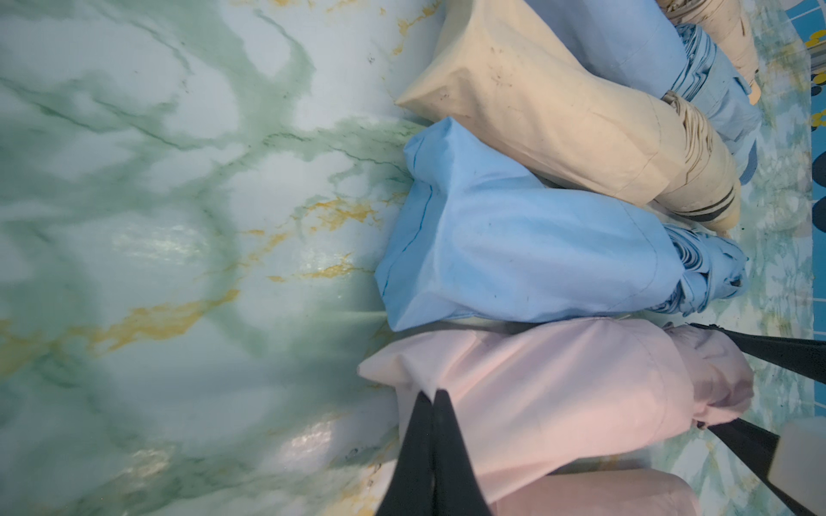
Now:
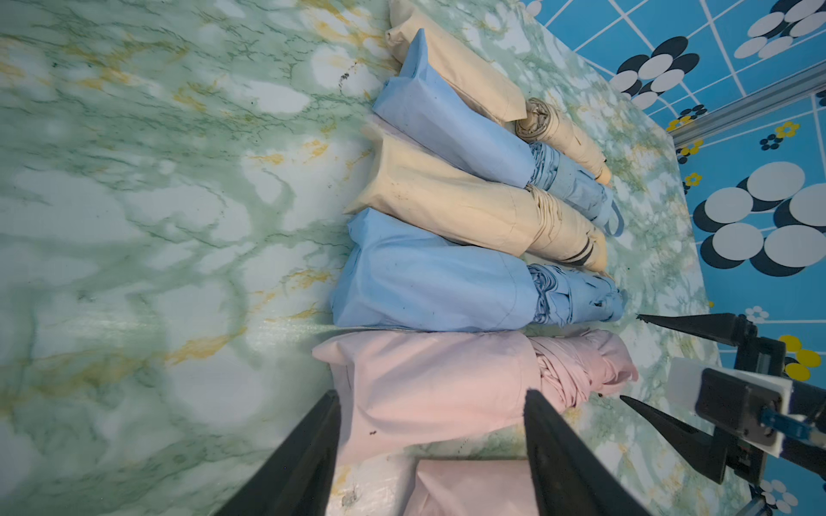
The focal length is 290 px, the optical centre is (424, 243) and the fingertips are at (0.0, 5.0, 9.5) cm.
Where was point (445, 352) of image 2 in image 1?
[549, 359]
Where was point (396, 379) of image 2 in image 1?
[487, 412]
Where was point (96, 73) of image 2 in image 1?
out of view
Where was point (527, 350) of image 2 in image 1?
[669, 353]
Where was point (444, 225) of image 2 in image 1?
[554, 145]
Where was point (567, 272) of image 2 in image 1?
[699, 237]
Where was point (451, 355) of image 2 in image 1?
[557, 363]
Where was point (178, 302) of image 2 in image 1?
[111, 241]
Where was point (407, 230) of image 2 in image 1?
[501, 162]
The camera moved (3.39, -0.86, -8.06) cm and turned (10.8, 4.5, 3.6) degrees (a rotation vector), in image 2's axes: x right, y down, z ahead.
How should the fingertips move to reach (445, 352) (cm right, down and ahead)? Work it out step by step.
Match in image 1: (549, 359)
Lens distortion: small
Corrected for the turn = (549, 359) rotated by (-10.8, -4.5, -3.6) degrees = (542, 415)
Parallax in x = 542 - 445 = 97 px
Pixels from centre = 542 - 424 = 118 px
Depth = (focal length * move right - pixels from centre * move ahead) / parallax = (290 * 3.39 - 118 * (-8.06)) / 97 = (983.1 - (-951.08)) / 97 = 1934.18 / 97 = 19.9 cm
Right of the camera ≈ 1.4 cm
Down from the camera ≈ 7.0 cm
From the fingertips = (right, down, depth) - fingertips = (1.4, 7.0, 19.9) - (0.0, 5.0, 9.5) = (1.4, 2.0, 10.4) cm
Between the fingers? no
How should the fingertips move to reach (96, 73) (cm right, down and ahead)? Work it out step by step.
Match in image 1: out of view, so can't triangulate
Depth by eye ≈ 16.0 cm
Right of the camera ≈ -18.3 cm
Down from the camera ≈ -8.8 cm
From the fingertips = (right, down, depth) - fingertips = (-18.3, -8.8, 16.0) - (0.0, 5.0, 9.5) = (-18.3, -13.8, 6.5) cm
Between the fingers? no
